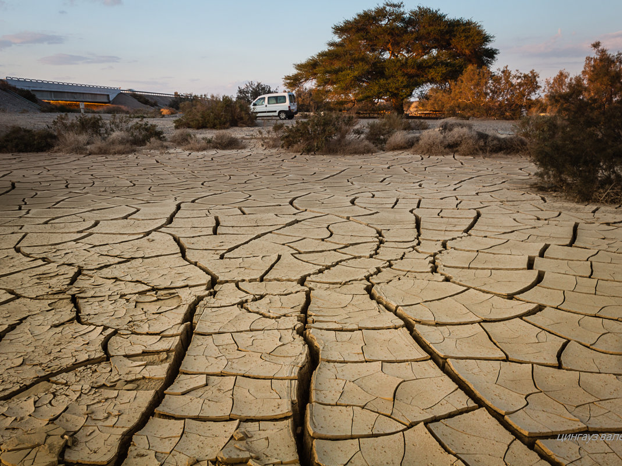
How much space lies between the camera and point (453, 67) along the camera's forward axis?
16.6 meters

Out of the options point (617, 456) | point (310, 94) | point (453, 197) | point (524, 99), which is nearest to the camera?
point (617, 456)

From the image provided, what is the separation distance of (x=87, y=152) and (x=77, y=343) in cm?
801

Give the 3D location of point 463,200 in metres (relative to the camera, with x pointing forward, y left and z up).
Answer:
(4.57, -1.60, 0.34)

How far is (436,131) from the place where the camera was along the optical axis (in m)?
8.97

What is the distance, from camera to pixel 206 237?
10.8 feet

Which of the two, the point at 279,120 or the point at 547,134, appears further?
the point at 279,120

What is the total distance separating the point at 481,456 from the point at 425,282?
1297 millimetres

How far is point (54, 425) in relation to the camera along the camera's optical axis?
1.36 meters

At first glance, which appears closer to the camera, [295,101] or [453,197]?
[453,197]

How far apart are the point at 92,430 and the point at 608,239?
11.4 ft

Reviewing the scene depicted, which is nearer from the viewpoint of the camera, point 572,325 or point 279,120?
point 572,325

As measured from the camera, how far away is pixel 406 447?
4.28ft

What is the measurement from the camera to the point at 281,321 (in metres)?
2.04

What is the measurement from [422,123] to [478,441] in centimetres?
1221

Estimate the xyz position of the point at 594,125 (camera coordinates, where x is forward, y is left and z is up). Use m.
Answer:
(4.34, -2.82, 1.07)

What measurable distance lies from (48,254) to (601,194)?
488 centimetres

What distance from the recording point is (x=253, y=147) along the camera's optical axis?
982cm

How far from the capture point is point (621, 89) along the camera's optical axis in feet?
13.8

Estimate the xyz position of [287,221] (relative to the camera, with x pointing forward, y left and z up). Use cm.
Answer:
(375, 20, 10)

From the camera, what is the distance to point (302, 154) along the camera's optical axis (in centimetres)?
877

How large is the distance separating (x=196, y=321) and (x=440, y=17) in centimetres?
1888

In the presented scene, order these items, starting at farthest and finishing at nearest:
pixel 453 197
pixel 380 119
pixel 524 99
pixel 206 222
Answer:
pixel 524 99, pixel 380 119, pixel 453 197, pixel 206 222
